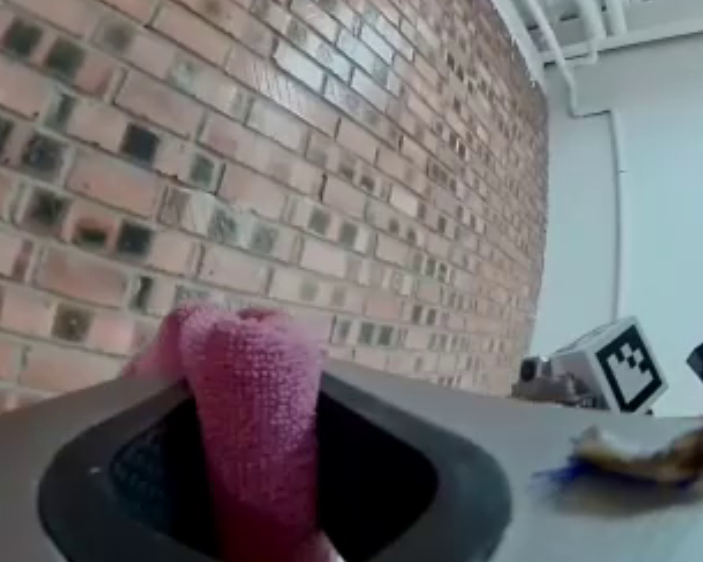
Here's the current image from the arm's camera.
### Range to the spot at pixel (505, 194)?
Options: 39.7 centimetres | 70.6 centimetres | 125.5 centimetres
125.5 centimetres

### Checking: how far is the spot at pixel (187, 268) from my camera right now?
Options: 22.3 centimetres | 11.1 centimetres | 5.5 centimetres | 45.0 centimetres
45.0 centimetres

### The spot at pixel (581, 272) is how far from the camera?
Options: 160.0 centimetres | 75.5 centimetres | 109.9 centimetres
160.0 centimetres

### how about the spot at pixel (229, 196), is it farther than 21 centimetres from the camera
Options: Yes | No
Yes

### How far does the camera sit from the spot at pixel (252, 252)?
Options: 88.7 centimetres | 257.9 centimetres | 151.3 centimetres | 52.0 centimetres
52.0 centimetres

